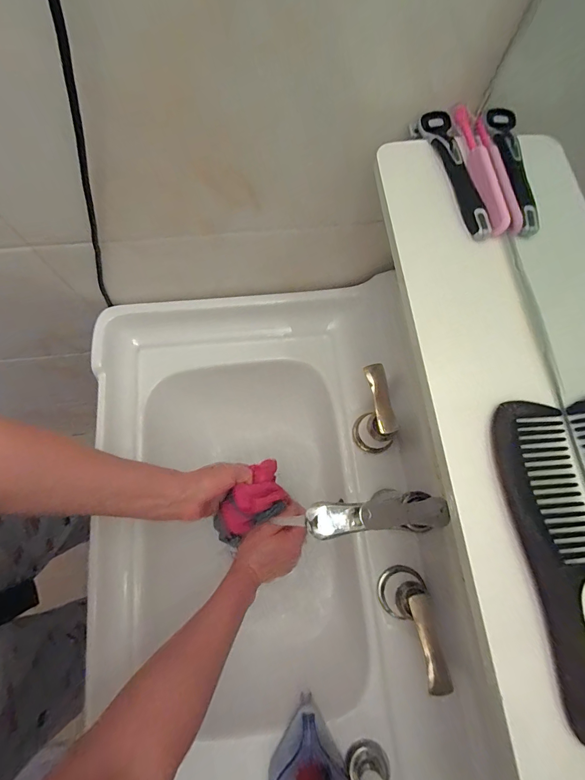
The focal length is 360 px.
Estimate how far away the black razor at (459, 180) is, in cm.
31.0
